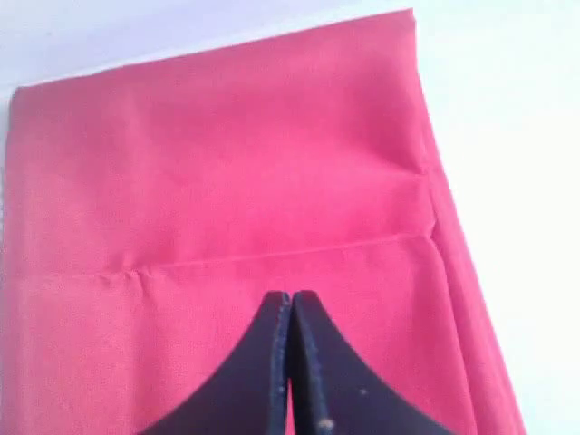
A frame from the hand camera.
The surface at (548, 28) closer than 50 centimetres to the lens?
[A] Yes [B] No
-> [A] Yes
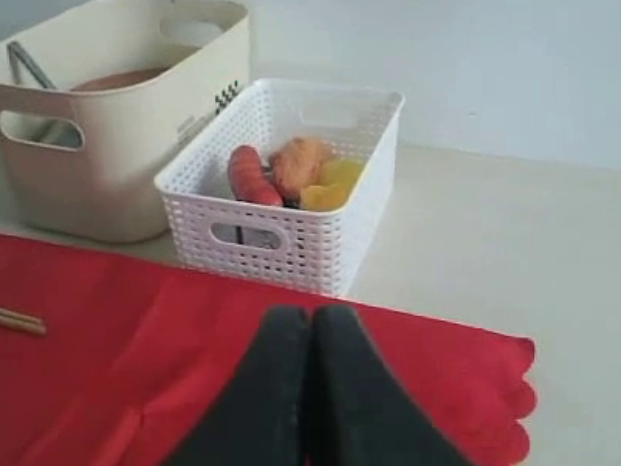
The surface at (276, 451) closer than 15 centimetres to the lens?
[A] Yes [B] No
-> [A] Yes
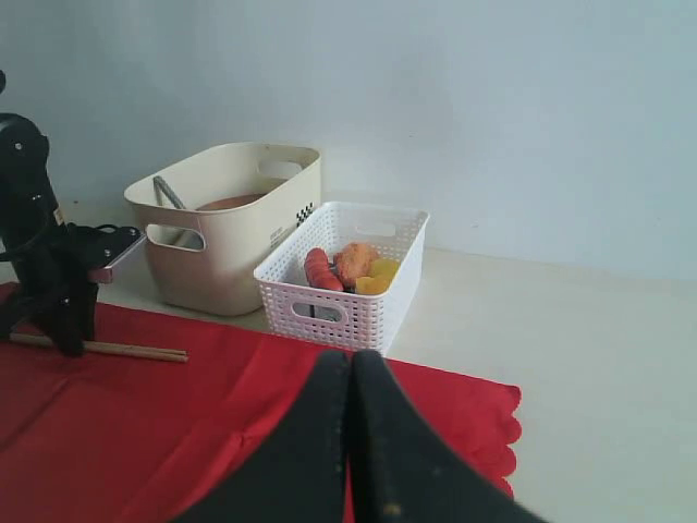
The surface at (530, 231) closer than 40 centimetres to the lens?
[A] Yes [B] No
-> [B] No
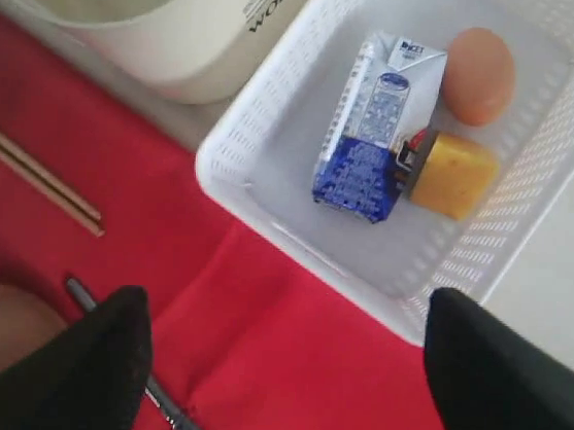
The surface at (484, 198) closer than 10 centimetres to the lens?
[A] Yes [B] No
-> [B] No
